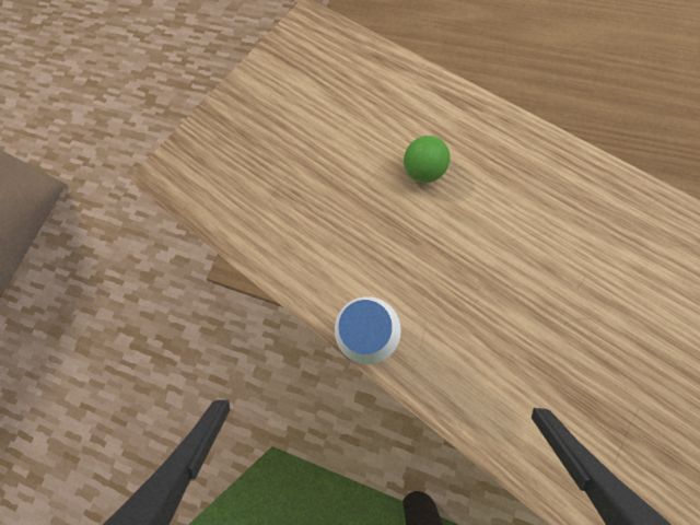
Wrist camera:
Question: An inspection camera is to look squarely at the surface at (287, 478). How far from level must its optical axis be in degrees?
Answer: 0 degrees

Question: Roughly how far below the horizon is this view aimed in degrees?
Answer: 75 degrees

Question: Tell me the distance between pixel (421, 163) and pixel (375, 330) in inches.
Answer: 6.8 inches

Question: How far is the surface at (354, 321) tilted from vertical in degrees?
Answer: 90 degrees

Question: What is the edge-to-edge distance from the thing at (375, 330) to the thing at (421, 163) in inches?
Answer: 5.0 inches

